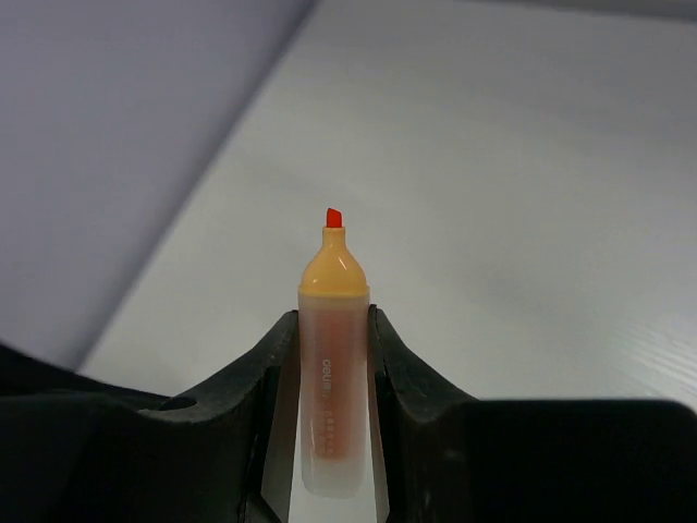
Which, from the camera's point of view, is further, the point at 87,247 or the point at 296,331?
the point at 87,247

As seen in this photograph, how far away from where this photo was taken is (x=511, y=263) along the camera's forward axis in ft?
1.254

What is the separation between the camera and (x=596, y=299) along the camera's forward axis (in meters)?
0.343

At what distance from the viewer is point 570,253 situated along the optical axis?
36.4cm

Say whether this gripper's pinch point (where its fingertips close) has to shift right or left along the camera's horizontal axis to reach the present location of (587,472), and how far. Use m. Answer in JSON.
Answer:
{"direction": "right", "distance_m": 0.022}

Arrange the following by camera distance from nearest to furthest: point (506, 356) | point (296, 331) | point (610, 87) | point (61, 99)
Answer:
point (296, 331) < point (506, 356) < point (610, 87) < point (61, 99)

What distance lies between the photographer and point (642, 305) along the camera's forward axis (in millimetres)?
328

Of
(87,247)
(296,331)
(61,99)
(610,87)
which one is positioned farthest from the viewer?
(87,247)

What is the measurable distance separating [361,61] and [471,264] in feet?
1.055

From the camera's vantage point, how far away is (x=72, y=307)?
56.2 centimetres

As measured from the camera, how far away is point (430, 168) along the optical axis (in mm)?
453

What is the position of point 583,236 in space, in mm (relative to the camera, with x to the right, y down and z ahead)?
(198, -24, 364)

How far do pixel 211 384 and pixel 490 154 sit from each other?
0.404 meters

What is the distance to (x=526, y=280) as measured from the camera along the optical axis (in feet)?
1.219

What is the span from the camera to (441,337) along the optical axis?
38.6 centimetres

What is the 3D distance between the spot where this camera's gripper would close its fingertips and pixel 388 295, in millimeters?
277

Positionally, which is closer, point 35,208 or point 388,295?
point 388,295

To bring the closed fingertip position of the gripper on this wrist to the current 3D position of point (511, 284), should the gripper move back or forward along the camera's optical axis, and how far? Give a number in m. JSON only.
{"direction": "forward", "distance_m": 0.227}

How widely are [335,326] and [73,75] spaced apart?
0.486 meters

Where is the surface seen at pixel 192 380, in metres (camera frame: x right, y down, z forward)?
(-0.182, 0.133, 0.491)

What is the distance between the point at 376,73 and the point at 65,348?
0.549 meters

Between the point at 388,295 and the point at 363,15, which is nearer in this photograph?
the point at 388,295

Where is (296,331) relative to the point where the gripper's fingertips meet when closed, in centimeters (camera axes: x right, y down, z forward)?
(-1.1, 0.1, -2.0)

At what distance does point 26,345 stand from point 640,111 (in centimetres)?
72.8

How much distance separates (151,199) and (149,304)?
14.2cm

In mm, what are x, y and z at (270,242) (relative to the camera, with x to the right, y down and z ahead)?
(-95, -26, 512)

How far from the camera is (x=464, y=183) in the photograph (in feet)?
1.412
